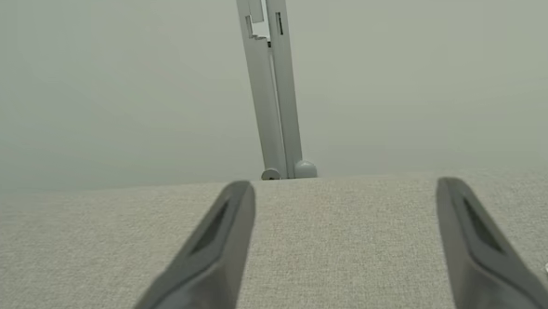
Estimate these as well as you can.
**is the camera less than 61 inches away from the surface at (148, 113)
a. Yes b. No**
a

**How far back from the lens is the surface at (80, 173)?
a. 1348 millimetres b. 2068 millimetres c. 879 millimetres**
c

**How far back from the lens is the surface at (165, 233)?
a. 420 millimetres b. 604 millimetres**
a

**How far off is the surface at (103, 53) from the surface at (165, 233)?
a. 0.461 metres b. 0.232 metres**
a

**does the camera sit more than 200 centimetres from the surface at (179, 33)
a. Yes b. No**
b

